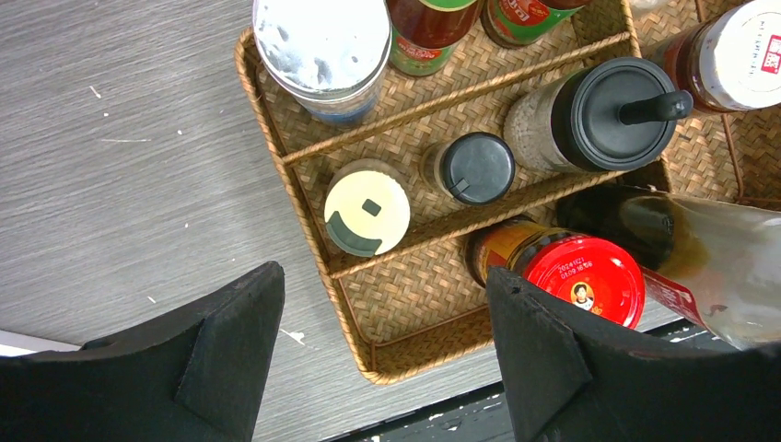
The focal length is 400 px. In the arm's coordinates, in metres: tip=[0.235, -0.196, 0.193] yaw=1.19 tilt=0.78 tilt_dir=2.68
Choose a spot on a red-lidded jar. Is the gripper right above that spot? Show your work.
Red-lidded jar: pixel (567, 261)
Going straight down, the gripper lands at: (375, 244)
Error right in the picture: about 0.095 m
Error up in the picture: about -0.005 m
Picture right, in the arm's axes = (cos(yaw), sin(yaw)) = (cos(1.19), sin(1.19)) = (0.372, 0.928)
Picture up, in the arm's axes = (-sin(yaw), cos(yaw)) = (-0.928, 0.372)
Move = error right * picture right + error up * picture up = 0.095 * (0.372, 0.928) + (-0.005) * (-0.928, 0.372) = (0.040, 0.086) m
New position = tip + move = (0.235, -0.196) + (0.040, 0.086) = (0.275, -0.110) m
Length of the move = sqrt(0.040^2 + 0.086^2) = 0.095 m
Lined up (within 0.02 m)? 0.095 >= 0.02, so no
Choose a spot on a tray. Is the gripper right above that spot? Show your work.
Tray: pixel (408, 298)
Going straight down, the gripper lands at: (375, 244)
Error right in the picture: about 0.033 m
Error up in the picture: about -0.063 m
Picture right, in the arm's axes = (cos(yaw), sin(yaw)) = (cos(1.19), sin(1.19)) = (0.372, 0.928)
Picture up, in the arm's axes = (-sin(yaw), cos(yaw)) = (-0.928, 0.372)
Move = error right * picture right + error up * picture up = 0.033 * (0.372, 0.928) + (-0.063) * (-0.928, 0.372) = (0.071, 0.007) m
New position = tip + move = (0.235, -0.196) + (0.071, 0.007) = (0.306, -0.189) m
Length of the move = sqrt(0.071^2 + 0.007^2) = 0.071 m
Lined up (within 0.02 m)? 0.071 >= 0.02, so no
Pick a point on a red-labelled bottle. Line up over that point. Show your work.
Red-labelled bottle: pixel (432, 22)
Going straight down, the gripper lands at: (375, 244)
Error right in the picture: about 0.028 m
Error up in the picture: about 0.115 m
Picture right, in the arm's axes = (cos(yaw), sin(yaw)) = (cos(1.19), sin(1.19)) = (0.372, 0.928)
Picture up, in the arm's axes = (-sin(yaw), cos(yaw)) = (-0.928, 0.372)
Move = error right * picture right + error up * picture up = 0.028 * (0.372, 0.928) + 0.115 * (-0.928, 0.372) = (-0.096, 0.069) m
New position = tip + move = (0.235, -0.196) + (-0.096, 0.069) = (0.139, -0.127) m
Length of the move = sqrt((-0.096)^2 + 0.069^2) = 0.118 m
Lined up before moving (within 0.02 m)? 0.118 >= 0.02, so no
